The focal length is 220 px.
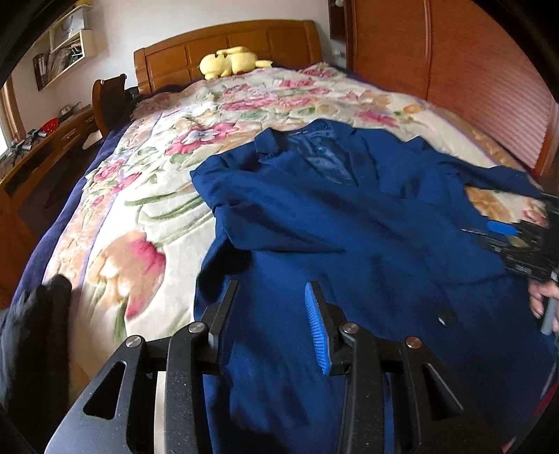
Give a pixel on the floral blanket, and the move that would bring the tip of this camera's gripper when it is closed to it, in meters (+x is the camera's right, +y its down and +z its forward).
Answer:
(147, 195), offset (-0.238, -0.113, 0.224)

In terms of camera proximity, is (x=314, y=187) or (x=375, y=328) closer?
(x=375, y=328)

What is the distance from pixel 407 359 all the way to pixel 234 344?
139 millimetres

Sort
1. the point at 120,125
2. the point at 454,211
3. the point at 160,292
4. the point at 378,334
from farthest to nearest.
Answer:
1. the point at 120,125
2. the point at 454,211
3. the point at 160,292
4. the point at 378,334

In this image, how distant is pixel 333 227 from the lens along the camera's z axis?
0.223 m

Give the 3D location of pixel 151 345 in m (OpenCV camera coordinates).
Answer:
(-0.049, 0.044, 0.069)

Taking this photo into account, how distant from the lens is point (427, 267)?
18.9 cm

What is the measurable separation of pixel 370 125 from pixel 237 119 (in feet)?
1.243

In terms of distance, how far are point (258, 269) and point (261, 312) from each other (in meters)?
0.047

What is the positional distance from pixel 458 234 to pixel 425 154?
0.197 metres

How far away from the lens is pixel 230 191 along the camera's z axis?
0.268m

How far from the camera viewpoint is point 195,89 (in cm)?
99.0

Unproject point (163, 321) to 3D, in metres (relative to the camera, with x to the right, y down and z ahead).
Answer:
(-0.115, 0.089, 0.194)

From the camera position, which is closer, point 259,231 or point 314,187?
point 259,231

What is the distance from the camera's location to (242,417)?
0.116m

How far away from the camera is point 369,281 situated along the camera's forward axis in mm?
192

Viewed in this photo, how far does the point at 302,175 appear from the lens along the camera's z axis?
319 mm

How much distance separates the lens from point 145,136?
64.4 centimetres
